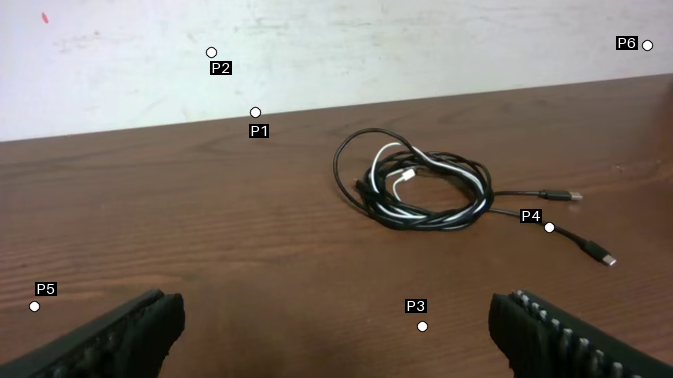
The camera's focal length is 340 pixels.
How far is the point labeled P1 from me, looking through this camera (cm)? 60.0 cm
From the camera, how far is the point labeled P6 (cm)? 76.4 cm
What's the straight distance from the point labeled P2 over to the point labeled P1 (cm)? 11.6 cm
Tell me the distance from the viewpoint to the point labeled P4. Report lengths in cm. 36.4 cm
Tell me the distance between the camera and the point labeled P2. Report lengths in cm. 52.9 cm
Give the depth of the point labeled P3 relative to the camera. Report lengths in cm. 26.8 cm
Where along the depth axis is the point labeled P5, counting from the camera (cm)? 28.0 cm
